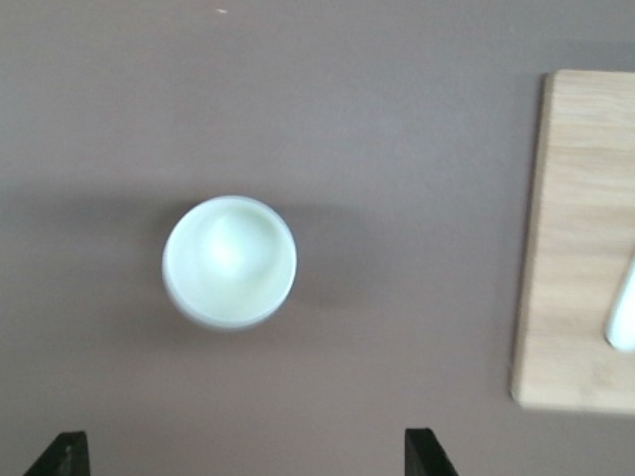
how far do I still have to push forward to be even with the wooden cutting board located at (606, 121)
20.7 cm
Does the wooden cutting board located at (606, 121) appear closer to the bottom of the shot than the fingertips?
No
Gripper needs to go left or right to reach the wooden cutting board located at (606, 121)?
Right
